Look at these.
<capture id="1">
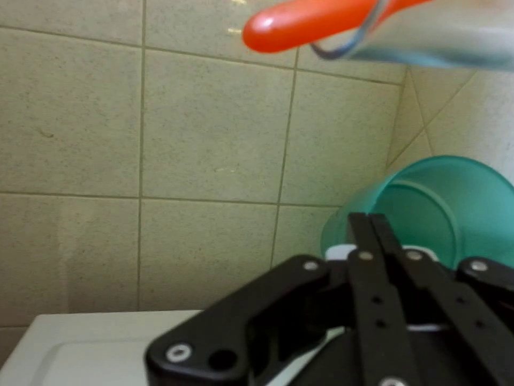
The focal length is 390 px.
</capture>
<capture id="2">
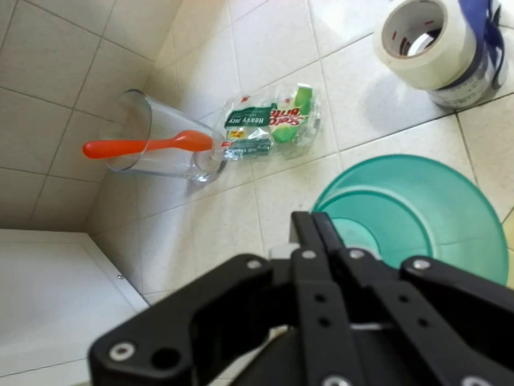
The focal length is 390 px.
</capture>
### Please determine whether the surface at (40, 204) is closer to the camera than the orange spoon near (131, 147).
No

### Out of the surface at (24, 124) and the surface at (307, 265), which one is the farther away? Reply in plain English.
That's the surface at (24, 124).

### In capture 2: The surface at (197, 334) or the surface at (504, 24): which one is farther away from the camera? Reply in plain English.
I'd go with the surface at (504, 24).

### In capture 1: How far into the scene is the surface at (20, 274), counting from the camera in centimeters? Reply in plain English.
I'd say 31.3 centimetres.

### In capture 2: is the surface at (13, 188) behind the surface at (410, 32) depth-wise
Yes

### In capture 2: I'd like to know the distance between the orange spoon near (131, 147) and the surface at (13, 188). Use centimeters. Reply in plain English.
I get 25.0 centimetres.

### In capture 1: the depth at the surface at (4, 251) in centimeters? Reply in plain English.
It's about 30.5 centimetres away.

